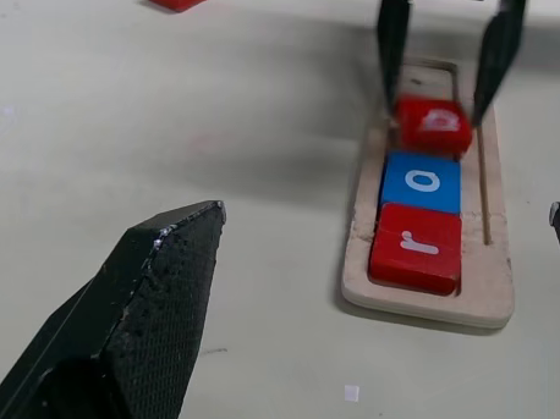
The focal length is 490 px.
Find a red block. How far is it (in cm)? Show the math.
Position in the image: (416, 248)
Edge pixels: (375, 240), (460, 257)
Apparent size = sqrt((460 - 375)^2 + (257 - 240)^2) = 87 px
Physical size ≈ 3.1 cm
Depth = focal length * physical size / apparent size = 490 * 3.1 / 87 = 17.5 cm
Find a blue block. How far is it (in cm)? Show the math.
Position in the image: (420, 181)
Edge pixels: (384, 177), (459, 186)
Apparent size = sqrt((459 - 384)^2 + (186 - 177)^2) = 76 px
Physical size ≈ 3.1 cm
Depth = focal length * physical size / apparent size = 490 * 3.1 / 76 = 20.0 cm
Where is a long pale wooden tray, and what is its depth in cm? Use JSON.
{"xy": [482, 304], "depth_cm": 16.5}
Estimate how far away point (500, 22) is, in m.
0.217
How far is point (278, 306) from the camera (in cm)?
16.5
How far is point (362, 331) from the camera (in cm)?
16.0
